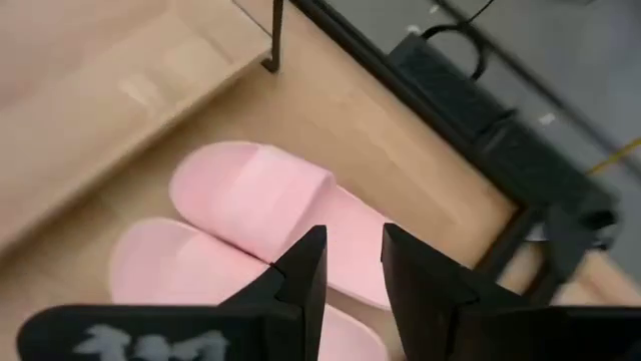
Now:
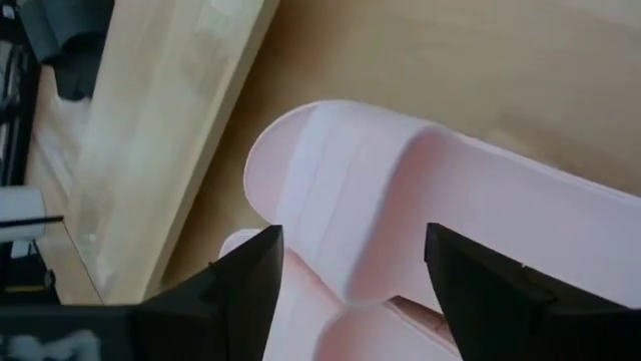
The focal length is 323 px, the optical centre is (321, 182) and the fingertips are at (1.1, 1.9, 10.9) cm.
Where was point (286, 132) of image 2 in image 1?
[234, 155]
